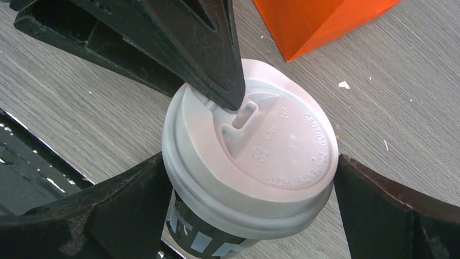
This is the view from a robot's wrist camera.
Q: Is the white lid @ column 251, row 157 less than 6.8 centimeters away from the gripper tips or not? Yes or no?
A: Yes.
